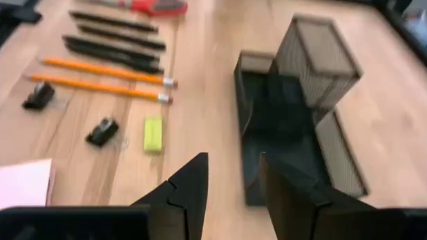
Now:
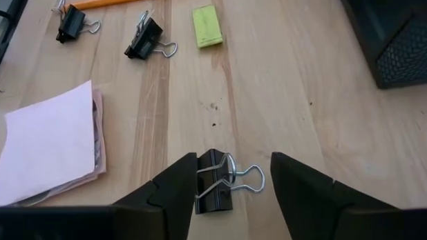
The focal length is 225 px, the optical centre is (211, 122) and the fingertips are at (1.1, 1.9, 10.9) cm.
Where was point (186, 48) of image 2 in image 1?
[134, 146]
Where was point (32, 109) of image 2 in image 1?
out of view
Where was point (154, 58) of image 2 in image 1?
[108, 147]
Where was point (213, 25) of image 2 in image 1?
[157, 137]
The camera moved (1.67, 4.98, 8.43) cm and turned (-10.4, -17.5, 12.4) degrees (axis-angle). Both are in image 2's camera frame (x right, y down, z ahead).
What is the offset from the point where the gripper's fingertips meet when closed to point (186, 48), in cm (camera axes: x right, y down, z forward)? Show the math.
In image 1: (134, 146)
Lens distortion: small
Without the rotation = (134, 146) rotated by (10.4, 17.5, -12.4) degrees = (208, 113)
Parallax in y = 113 - 48 = 65 px
Pixels from centre = 113 - 122 = -9 px
Depth = (focal length * move down - pixels from centre * move ahead) / parallax = (225 * 4.98 - (-9) * 8.43) / 65 = (1120.5 - (-75.87)) / 65 = 1196.37 / 65 = 18.4 cm
Right of the camera = (x - centre x) * depth / focal length = (186 - 211) * 18.4 / 225 = -2.0 cm
Down from the camera = (y - centre y) * depth / focal length = (48 - 122) * 18.4 / 225 = -6.1 cm
From the fingertips = (right, down, depth) - fingertips = (-2.0, -6.1, 18.4) - (1.1, 1.9, 10.9) = (-3.1, -8.0, 7.5) cm
Between the fingers? no
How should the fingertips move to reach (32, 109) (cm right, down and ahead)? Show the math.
In image 1: out of view, so can't triangulate
Estimated depth: about 17.6 cm
Right of the camera: about -14.2 cm
Down from the camera: about -1.1 cm
From the fingertips = (right, down, depth) - fingertips = (-14.2, -1.1, 17.6) - (1.1, 1.9, 10.9) = (-15.3, -3.0, 6.7) cm
Between the fingers? no
